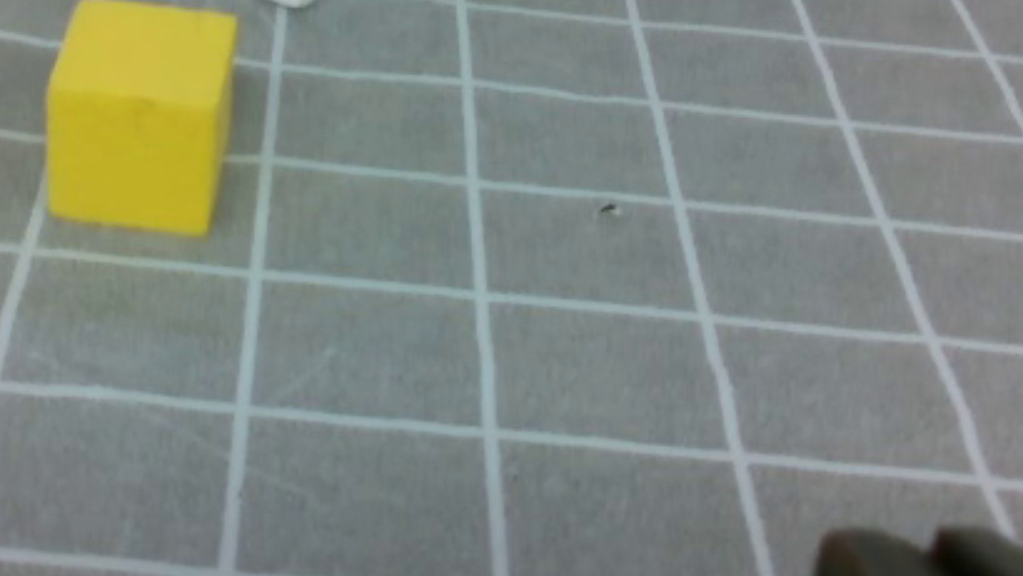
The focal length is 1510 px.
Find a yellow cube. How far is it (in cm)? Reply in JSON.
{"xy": [140, 83], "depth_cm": 31.5}
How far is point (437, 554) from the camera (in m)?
0.275
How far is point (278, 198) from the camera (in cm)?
34.7
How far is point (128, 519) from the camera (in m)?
0.273
